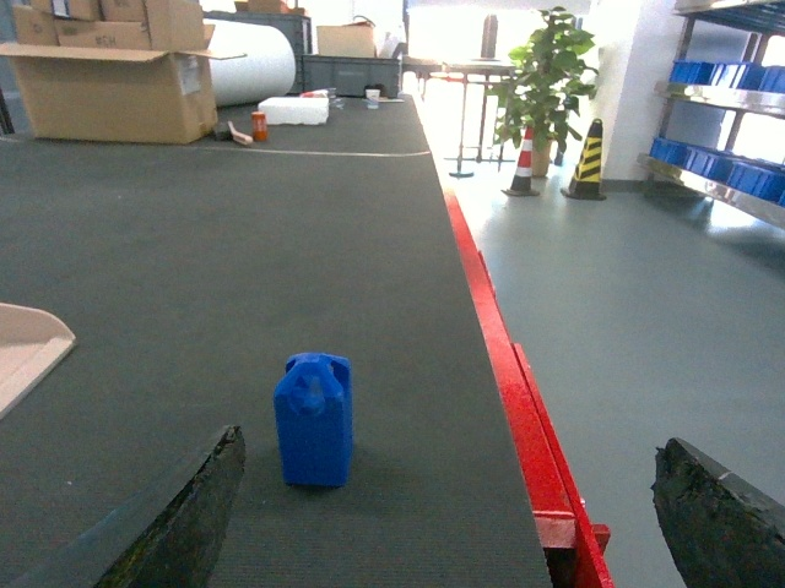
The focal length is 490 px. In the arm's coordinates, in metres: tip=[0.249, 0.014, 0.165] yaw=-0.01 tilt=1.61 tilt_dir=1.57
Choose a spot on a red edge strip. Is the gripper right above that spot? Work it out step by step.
Red edge strip: pixel (555, 495)
Going straight down, the gripper lands: below the picture
Error right in the picture ≈ 0.104 m
Error up in the picture ≈ 0.177 m
Picture right, in the arm's axes = (cos(yaw), sin(yaw)) = (cos(-0.01), sin(-0.01)) = (1.000, -0.010)
Picture up, in the arm's axes = (-sin(yaw), cos(yaw)) = (0.010, 1.000)
Move = error right × picture right + error up × picture up = 0.104 × (1.000, -0.010) + 0.177 × (0.010, 1.000) = (0.106, 0.176) m
Target = tip + move = (0.249, 0.014) + (0.106, 0.176) = (0.355, 0.190) m
Distance to move = √(0.106² + 0.176²) = 0.205 m
Lined up (within 0.02 m)? 0.205 ≥ 0.02, so no
